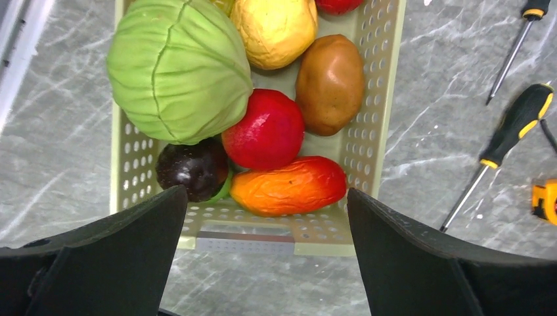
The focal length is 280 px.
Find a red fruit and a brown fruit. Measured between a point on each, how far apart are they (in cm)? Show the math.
Red fruit: at (261, 141), depth ~ 23.5 cm
Brown fruit: at (330, 81), depth ~ 24.0 cm
Difference across the image ~ 7.6 cm
Depth difference = 24.0 - 23.5 = 0.5 cm
Distance = sqrt(difference across the image**2 + depth difference**2) = sqrt(7.6**2 + 0.5**2) = 7.6 cm
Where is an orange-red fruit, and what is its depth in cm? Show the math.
Position in the image: (295, 189)
Edge pixels: (237, 202), (344, 174)
Apparent size = sqrt((344 - 237)**2 + (202 - 174)**2) = 111 px
Actual size ~ 10.5 cm
Distance = focal length * actual size / apparent size = 280 * 10.5 / 111 = 26.5 cm
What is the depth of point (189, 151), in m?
0.238
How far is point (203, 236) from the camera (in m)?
0.223
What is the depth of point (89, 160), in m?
0.286
